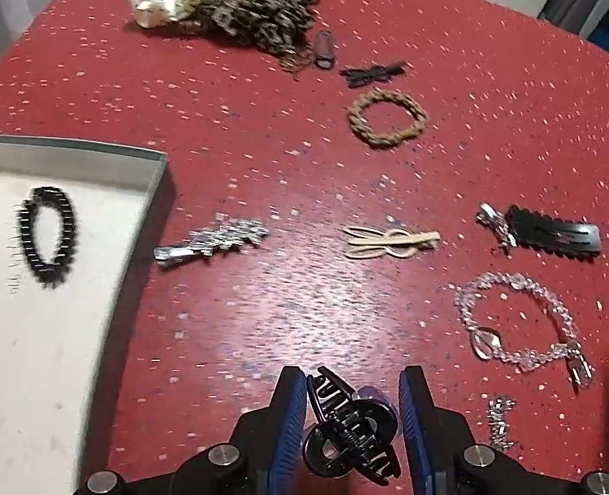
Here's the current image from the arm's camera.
Taking depth into account, the star clip seen at (x=210, y=242) and point (x=550, y=82) are 0.368 m apart.
Taking depth into account, the red table seen at (x=250, y=338) and the black barrette seen at (x=553, y=232) are 0.213 m apart.
Taking depth into account, the beige clip seen at (x=392, y=242) and point (x=311, y=136) are 0.092 m apart.
Taking depth into account, point (x=336, y=203) and point (x=520, y=157) are 0.160 m apart.
